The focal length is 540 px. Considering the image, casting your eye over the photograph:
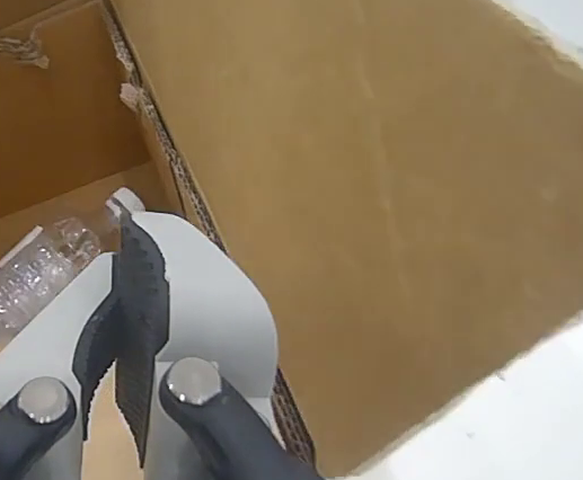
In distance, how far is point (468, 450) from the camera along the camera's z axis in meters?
0.323

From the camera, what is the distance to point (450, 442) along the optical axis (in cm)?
32.6

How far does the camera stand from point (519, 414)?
1.096 feet

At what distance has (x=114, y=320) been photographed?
0.341 ft

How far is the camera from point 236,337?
0.313ft

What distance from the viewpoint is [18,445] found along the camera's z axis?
7.0cm

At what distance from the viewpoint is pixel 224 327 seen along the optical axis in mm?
95

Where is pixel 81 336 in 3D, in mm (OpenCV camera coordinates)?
(-39, 18, 95)

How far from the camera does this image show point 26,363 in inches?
3.41

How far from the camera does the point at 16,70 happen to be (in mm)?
323
